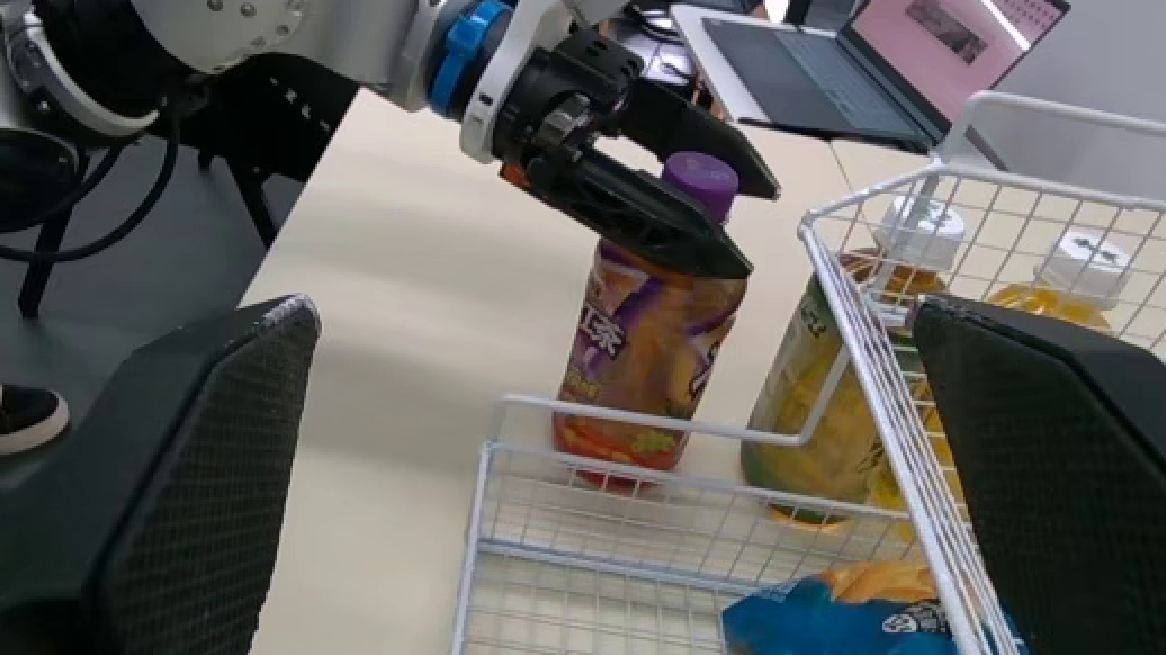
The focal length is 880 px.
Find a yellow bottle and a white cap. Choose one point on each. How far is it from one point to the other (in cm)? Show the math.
Yellow bottle: at (831, 467), depth ≈ 37.2 cm
White cap: at (926, 241), depth ≈ 28.5 cm
Gap in the image plane ≈ 9.6 cm
Depth gap = 37.2 - 28.5 = 8.7 cm
Straight-line distance = √(gap in the image plane² + depth gap²) = √(9.6² + 8.7²) = 13.0 cm
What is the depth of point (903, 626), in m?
0.26
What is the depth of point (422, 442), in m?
0.40
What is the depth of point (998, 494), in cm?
8.6
